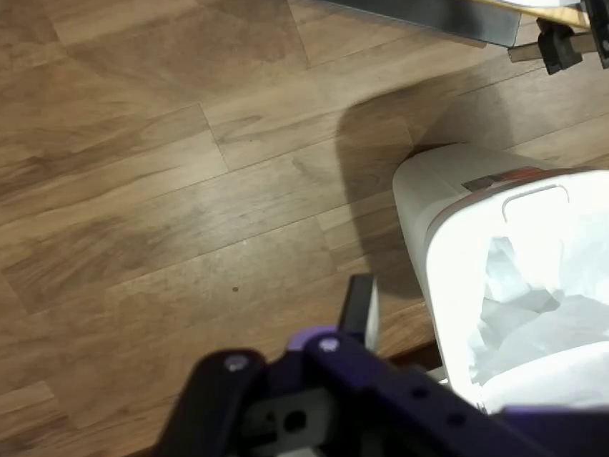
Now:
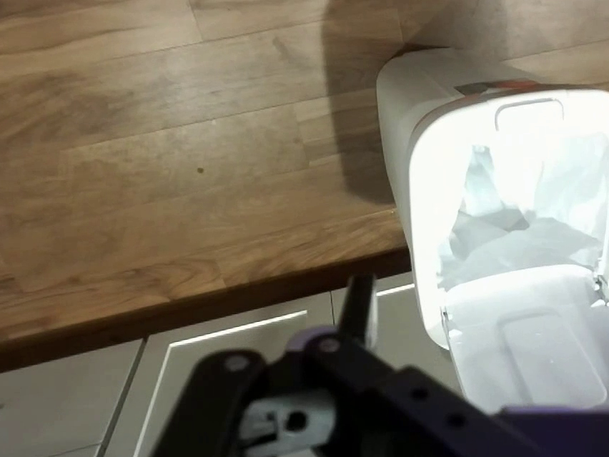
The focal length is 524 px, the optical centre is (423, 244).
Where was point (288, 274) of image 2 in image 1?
hidden
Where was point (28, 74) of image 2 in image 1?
[76, 223]
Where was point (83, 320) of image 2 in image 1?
[133, 451]
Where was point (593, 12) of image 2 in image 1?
[590, 90]
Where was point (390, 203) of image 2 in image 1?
[419, 297]
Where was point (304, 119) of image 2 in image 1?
[328, 227]
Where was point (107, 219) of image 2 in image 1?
[151, 348]
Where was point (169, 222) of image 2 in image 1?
[209, 343]
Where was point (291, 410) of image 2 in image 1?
on the gripper
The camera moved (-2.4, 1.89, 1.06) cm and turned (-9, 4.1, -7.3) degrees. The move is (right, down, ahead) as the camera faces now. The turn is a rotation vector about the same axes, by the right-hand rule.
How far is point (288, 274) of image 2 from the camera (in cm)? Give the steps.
Same point in image 1: hidden, so can't triangulate
Depth by eye ≈ 135.7 cm
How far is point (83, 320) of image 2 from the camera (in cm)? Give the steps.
Same point in image 1: (133, 451)
Lens distortion: small
Without the rotation = (133, 451) rotated by (9, -4.1, 7.3) degrees = (77, 328)
Parallax in y = 328 - 320 = 8 px, too small to triangulate
Depth by eye ≈ 129.3 cm
